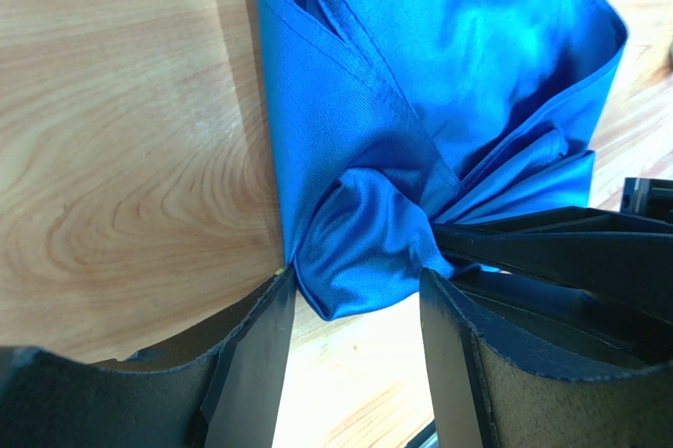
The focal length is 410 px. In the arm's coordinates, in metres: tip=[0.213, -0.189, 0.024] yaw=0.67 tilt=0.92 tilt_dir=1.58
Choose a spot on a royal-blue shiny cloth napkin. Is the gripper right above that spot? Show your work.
Royal-blue shiny cloth napkin: at (437, 95)
Going straight down, the gripper lands at: (352, 277)
Error right in the picture: about 0.058 m
Error up in the picture: about 0.071 m
Picture right, in the arm's axes = (cos(yaw), sin(yaw)) = (cos(0.67), sin(0.67)) = (0.784, 0.621)
Picture up, in the arm's axes = (-sin(yaw), cos(yaw)) = (-0.621, 0.784)
Move = error right * picture right + error up * picture up = 0.058 * (0.784, 0.621) + 0.071 * (-0.621, 0.784) = (0.001, 0.092) m
New position = tip + move = (0.213, -0.189) + (0.001, 0.092) = (0.214, -0.097) m
Distance to move = sqrt(0.001^2 + 0.092^2) = 0.092 m
Lined up (within 0.02 m)? 0.092 >= 0.02, so no
